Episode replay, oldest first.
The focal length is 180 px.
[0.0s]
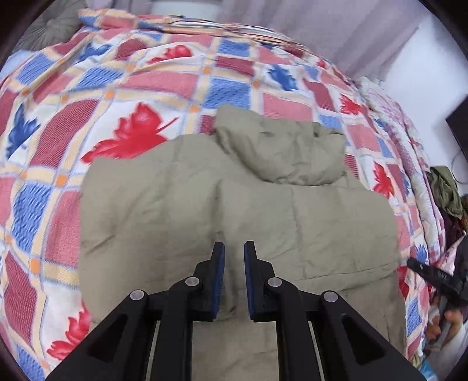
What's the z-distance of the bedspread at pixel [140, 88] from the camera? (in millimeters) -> Approximately 251 millimeters.
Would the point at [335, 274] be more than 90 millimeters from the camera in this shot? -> yep
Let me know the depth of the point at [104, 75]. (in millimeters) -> Maybe 231 millimeters.
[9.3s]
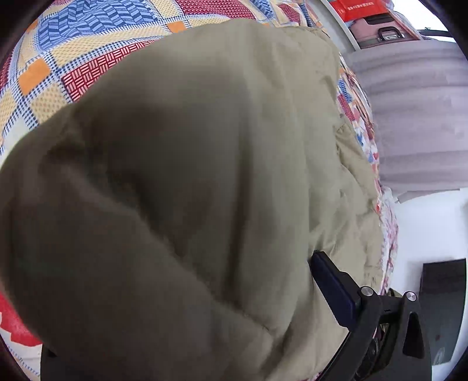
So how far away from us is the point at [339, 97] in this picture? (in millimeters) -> About 313 millimeters from the camera.
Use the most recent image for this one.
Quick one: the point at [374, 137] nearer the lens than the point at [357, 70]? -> nope
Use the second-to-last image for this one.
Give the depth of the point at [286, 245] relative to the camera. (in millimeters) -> About 197 millimeters.
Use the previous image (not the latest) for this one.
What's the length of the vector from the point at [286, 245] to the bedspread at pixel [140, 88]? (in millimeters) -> That's roughly 352 millimeters.
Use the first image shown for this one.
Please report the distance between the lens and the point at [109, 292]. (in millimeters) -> The point at [109, 292] sits about 123 millimeters away.
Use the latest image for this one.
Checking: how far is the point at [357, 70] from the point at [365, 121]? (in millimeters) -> roughly 270 millimeters
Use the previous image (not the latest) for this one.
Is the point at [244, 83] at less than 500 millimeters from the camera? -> yep
